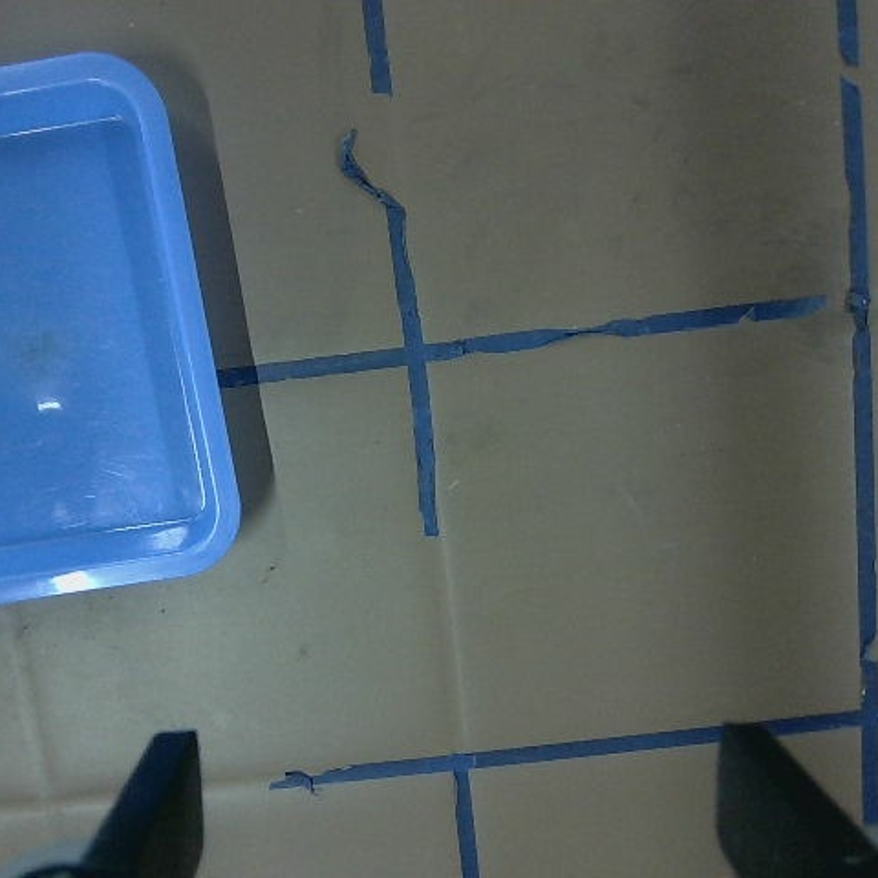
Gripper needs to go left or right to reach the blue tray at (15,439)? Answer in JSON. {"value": "left"}
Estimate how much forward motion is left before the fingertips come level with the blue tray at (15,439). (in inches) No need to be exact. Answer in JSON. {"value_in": 12}
